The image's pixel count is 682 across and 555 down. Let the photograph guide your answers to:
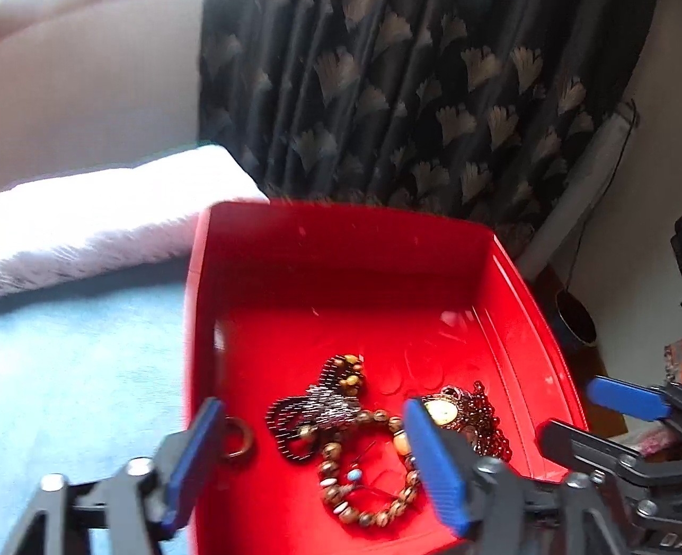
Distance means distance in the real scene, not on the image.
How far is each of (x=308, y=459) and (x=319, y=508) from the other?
1.26 inches

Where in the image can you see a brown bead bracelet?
(367, 491)

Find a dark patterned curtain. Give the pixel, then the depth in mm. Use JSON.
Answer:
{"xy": [394, 87], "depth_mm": 689}

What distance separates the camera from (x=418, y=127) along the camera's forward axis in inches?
33.21

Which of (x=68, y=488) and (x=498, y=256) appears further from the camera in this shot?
(x=498, y=256)

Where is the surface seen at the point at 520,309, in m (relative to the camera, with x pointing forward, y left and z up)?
(0.250, -0.155, -0.023)

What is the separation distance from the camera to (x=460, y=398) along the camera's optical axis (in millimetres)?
211

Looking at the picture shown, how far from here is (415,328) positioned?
0.272m

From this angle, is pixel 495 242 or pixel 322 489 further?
pixel 495 242

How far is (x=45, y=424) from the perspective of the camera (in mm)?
129

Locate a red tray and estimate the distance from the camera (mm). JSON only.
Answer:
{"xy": [345, 231], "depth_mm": 261}

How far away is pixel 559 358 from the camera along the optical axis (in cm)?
20.3

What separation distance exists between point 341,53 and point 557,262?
40.06 inches

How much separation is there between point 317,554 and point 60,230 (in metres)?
0.304

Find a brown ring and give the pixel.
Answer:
(238, 440)

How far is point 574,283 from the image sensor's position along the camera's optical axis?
39.90 inches

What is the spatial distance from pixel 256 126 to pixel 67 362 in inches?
26.51

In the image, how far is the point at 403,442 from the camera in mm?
190

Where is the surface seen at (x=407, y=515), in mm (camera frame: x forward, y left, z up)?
(163, -46, -148)

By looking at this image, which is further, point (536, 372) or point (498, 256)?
point (498, 256)

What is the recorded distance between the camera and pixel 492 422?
0.197m

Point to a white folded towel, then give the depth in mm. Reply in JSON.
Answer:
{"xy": [86, 225], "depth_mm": 203}
